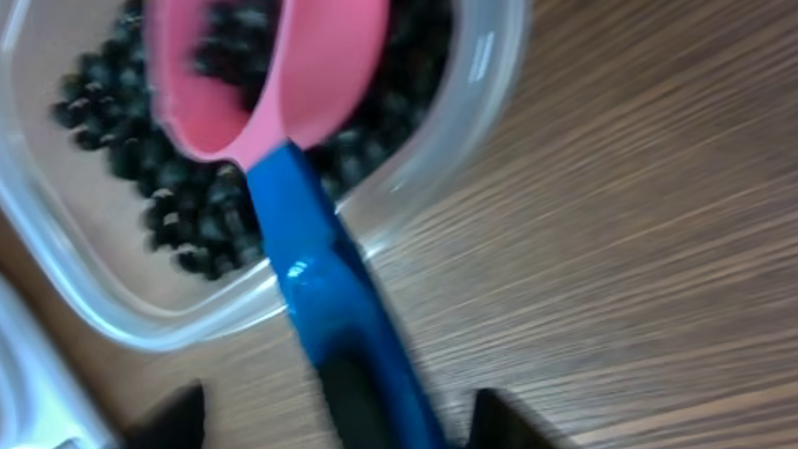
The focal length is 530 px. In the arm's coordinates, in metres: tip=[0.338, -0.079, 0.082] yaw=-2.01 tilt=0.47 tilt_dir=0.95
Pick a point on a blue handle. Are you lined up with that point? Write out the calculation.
Blue handle: at (338, 314)
Spot straight below the gripper: (344, 412)
Gap right in the picture ≈ -0.003 m
Gap up in the picture ≈ 0.018 m
Picture right, in the arm's axes = (cos(yaw), sin(yaw)) = (cos(-2.01), sin(-2.01)) = (-0.425, -0.905)
Picture up, in the arm's axes = (-sin(yaw), cos(yaw)) = (0.905, -0.425)
Move = gap right × picture right + gap up × picture up = -0.003 × (-0.425, -0.905) + 0.018 × (0.905, -0.425) = (0.018, -0.005) m
Target = tip + move = (0.338, -0.079) + (0.018, -0.005) = (0.356, -0.084) m
Distance to move = √(0.018² + (-0.005)²) = 0.019 m
Lined up (within 0.02 m)? 0.019 < 0.02, so yes
